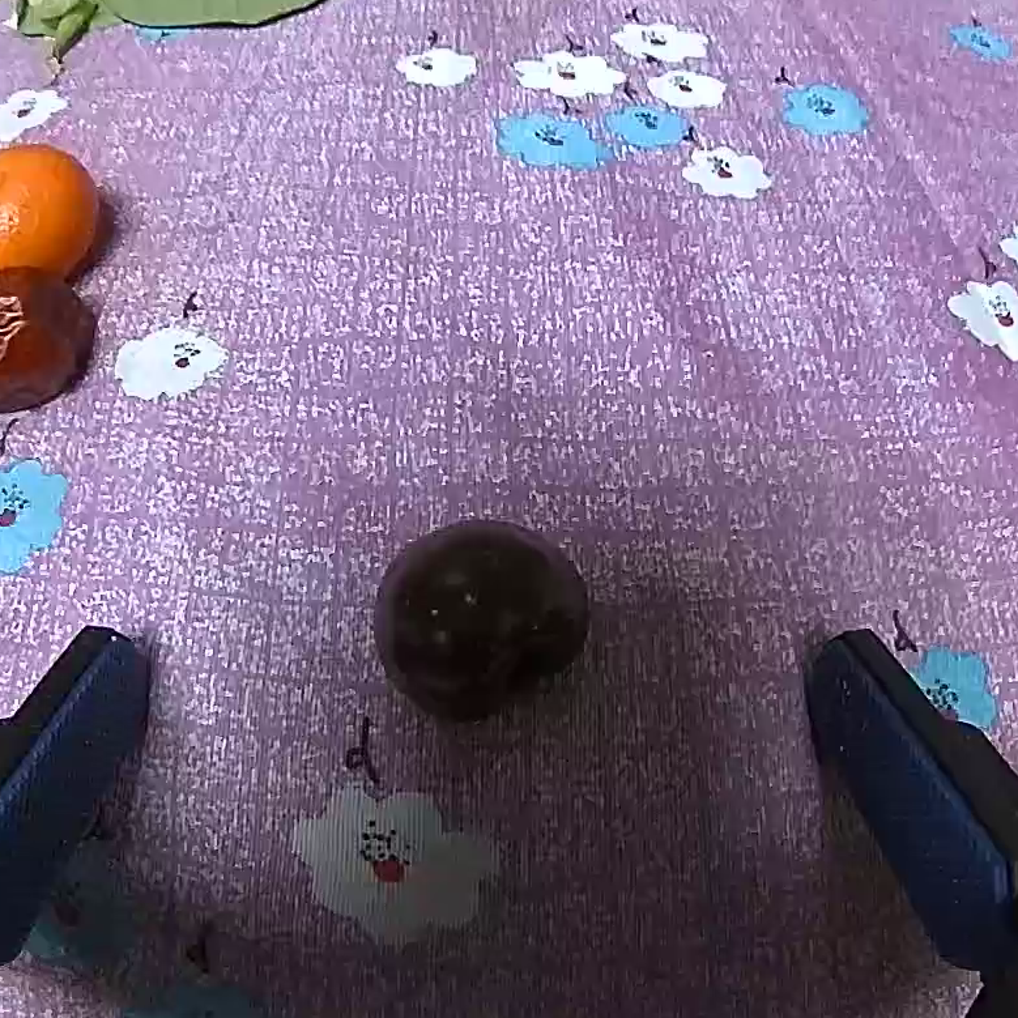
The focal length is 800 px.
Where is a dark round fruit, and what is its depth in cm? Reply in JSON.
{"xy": [478, 613], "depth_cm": 9.7}
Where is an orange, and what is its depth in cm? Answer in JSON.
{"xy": [21, 207], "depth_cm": 13.7}
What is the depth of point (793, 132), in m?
0.18
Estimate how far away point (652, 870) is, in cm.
9.5
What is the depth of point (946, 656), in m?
0.11
